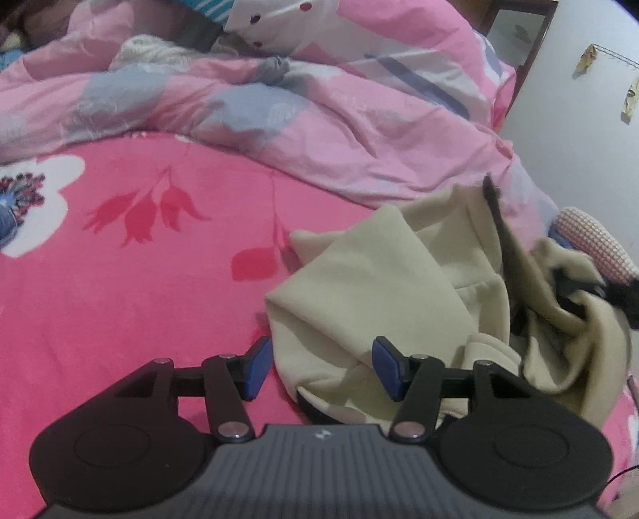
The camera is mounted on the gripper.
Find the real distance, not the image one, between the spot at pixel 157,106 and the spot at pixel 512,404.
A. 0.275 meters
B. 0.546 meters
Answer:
B
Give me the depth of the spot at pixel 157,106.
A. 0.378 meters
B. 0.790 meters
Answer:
A
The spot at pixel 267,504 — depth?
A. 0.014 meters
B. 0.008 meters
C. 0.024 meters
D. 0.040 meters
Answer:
D
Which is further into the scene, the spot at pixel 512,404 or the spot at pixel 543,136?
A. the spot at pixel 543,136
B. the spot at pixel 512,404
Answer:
A
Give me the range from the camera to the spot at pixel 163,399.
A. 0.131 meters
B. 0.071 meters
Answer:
B
